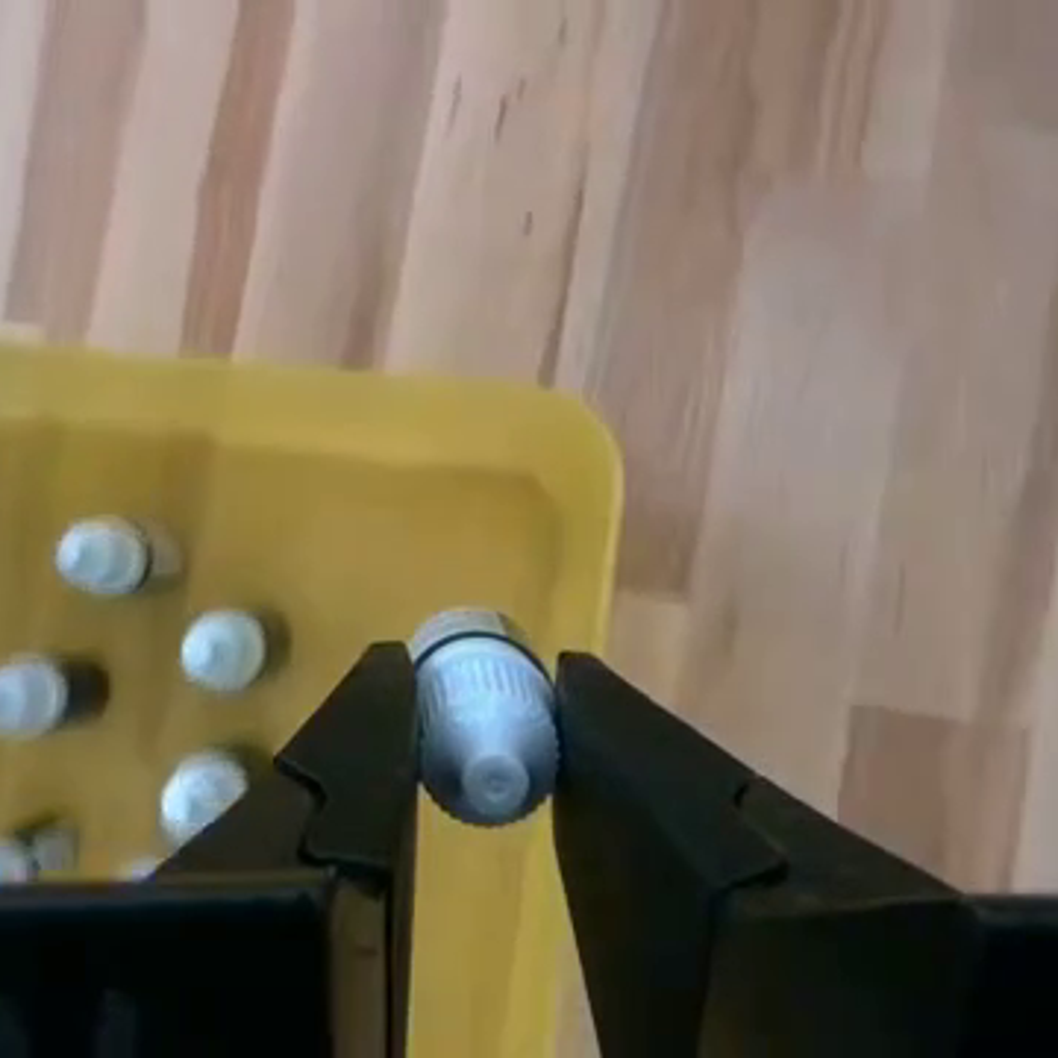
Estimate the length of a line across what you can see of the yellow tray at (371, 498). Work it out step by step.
True span ≈ 12.8 cm
Edges: (39, 811), (85, 352)
Span in pixels = sqrt((85 - 39)^2 + (811 - 352)^2) = 461 px
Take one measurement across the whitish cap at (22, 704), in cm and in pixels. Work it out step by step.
True span ≈ 2.0 cm
Edges: (2, 665), (38, 736)
Span in pixels = sqrt((38 - 2)^2 + (736 - 665)^2) = 80 px
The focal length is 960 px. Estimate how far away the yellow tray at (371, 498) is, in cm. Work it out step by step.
Distance = focal length * true span / span in pixels = 960 * 12.8 / 461 = 26.7 cm
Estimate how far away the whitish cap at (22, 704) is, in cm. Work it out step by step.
Distance = focal length * true span / span in pixels = 960 * 2.0 / 80 = 24.0 cm
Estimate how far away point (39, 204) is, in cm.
27.8
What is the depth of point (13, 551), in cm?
27.1
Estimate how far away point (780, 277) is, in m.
0.25
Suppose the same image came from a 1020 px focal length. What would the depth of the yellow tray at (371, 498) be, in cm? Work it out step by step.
Distance = focal length * true span / span in pixels = 1020 * 12.8 / 461 = 28.3 cm
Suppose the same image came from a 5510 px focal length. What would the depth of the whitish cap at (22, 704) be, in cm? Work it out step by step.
Distance = focal length * true span / span in pixels = 5510 * 2.0 / 80 = 137.8 cm
